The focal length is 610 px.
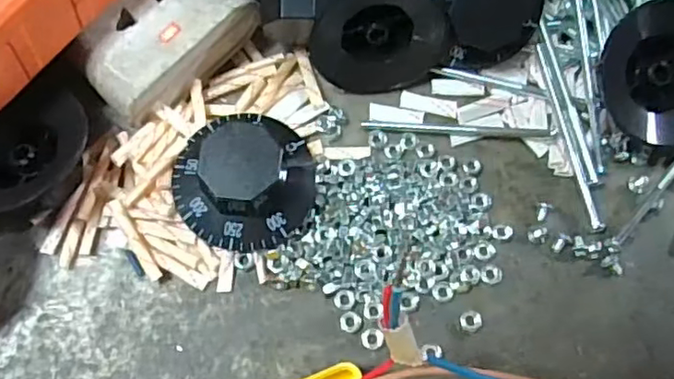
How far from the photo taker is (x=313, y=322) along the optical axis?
0.210 metres

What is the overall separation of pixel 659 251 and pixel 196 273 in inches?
6.39

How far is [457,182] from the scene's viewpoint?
0.735ft

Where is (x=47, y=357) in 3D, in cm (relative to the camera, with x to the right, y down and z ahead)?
(-9.5, 5.4, 20.4)

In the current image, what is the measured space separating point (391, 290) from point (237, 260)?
0.054m

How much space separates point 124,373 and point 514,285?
0.436 ft

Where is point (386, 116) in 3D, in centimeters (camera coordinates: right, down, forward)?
(1.9, -2.8, 23.3)

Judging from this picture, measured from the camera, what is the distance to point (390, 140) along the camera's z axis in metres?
0.229

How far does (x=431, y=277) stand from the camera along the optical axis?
213 mm

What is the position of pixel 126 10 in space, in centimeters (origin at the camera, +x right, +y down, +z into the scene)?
(-7.5, -6.3, 21.3)

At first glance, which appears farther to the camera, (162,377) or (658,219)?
(658,219)

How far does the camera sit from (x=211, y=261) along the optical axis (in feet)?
0.693

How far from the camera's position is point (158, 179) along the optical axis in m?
0.213

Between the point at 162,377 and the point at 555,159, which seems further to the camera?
the point at 555,159

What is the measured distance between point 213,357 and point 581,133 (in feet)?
0.498

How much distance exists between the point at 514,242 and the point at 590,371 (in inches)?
1.87

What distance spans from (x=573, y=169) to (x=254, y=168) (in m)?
0.116

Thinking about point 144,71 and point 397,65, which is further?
point 397,65

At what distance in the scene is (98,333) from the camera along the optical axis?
0.207m

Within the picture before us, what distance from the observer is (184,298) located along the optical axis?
211 millimetres

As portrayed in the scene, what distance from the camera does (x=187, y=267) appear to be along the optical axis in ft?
0.689
